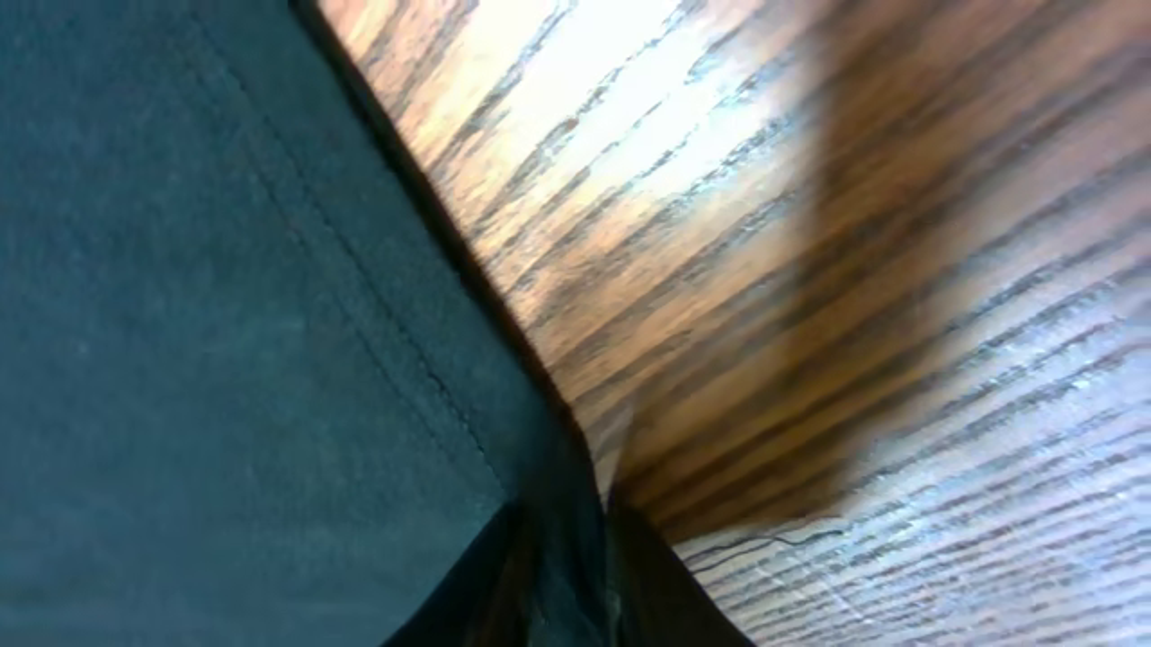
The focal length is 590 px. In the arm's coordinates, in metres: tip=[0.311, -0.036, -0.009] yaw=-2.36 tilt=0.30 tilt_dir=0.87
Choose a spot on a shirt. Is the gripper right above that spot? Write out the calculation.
Shirt: pixel (216, 270)
Where the gripper would land: (569, 535)
Offset right in the picture ≈ -0.053 m
Offset up in the picture ≈ 0.042 m
Picture right, in the arm's axes = (cos(yaw), sin(yaw)) = (cos(-2.36), sin(-2.36)) = (-0.710, -0.704)
Picture up, in the arm's axes = (-sin(yaw), cos(yaw)) = (0.704, -0.710)
Move = offset right × picture right + offset up × picture up = -0.053 × (-0.710, -0.704) + 0.042 × (0.704, -0.710) = (0.067, 0.007) m
Goal = tip + move = (0.311, -0.036) + (0.067, 0.007) = (0.378, -0.029) m
Length of the move = √(0.067² + 0.007²) = 0.067 m
Lined up (within 0.02 m)? 0.067 ≥ 0.02, so no
